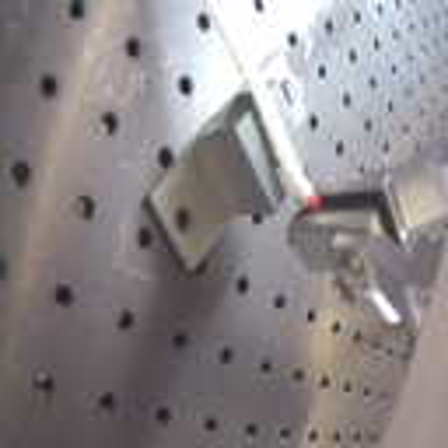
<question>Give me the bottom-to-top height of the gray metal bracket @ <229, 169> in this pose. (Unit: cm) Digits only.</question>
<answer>2.8</answer>
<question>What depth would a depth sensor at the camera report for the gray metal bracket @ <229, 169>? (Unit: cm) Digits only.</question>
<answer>13.7</answer>
